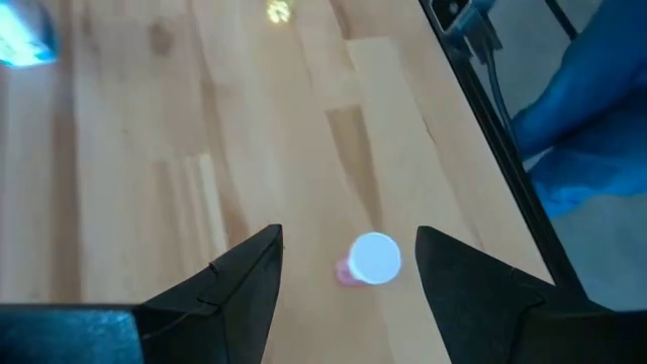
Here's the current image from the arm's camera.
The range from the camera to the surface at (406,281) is 9.3 inches.
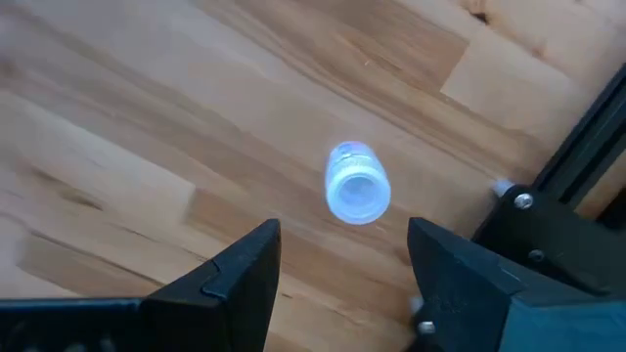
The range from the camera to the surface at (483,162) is 8.5 inches.
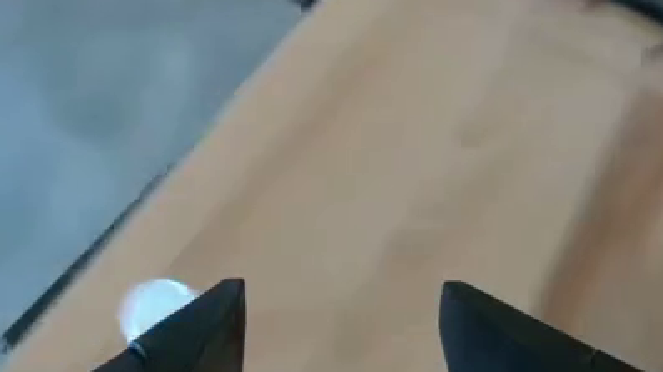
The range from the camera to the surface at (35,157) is 54.2 inches.
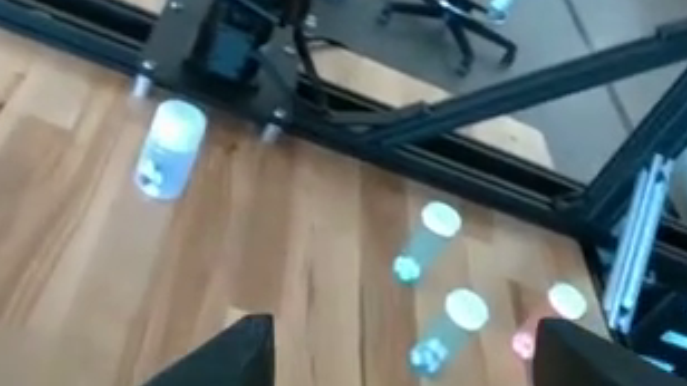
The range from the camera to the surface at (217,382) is 3.1 inches.
